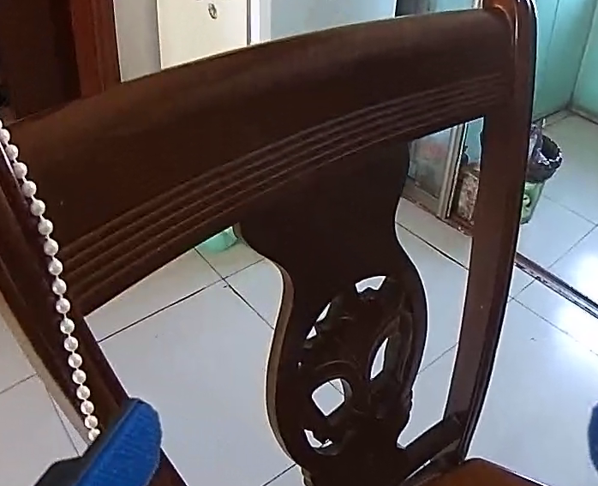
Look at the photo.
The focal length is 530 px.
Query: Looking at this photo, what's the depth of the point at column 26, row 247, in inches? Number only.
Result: 7.0
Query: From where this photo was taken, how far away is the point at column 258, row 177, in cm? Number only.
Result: 27.1
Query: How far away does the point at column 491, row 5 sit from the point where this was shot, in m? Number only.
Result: 0.375
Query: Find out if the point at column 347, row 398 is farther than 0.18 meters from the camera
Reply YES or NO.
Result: YES.
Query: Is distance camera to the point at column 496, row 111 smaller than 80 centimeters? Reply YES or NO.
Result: YES.
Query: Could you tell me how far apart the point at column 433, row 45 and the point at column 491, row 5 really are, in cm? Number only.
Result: 10.1
